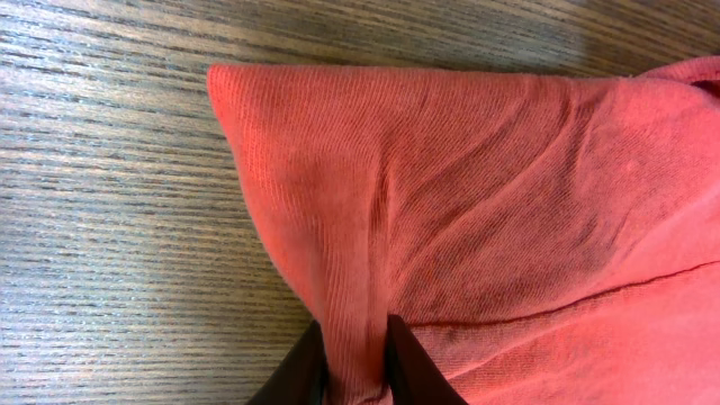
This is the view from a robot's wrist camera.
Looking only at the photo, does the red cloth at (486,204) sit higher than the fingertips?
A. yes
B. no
A
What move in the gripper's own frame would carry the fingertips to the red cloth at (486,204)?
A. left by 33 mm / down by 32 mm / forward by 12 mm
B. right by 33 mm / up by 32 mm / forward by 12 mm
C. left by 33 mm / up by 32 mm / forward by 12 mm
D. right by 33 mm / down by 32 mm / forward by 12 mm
B
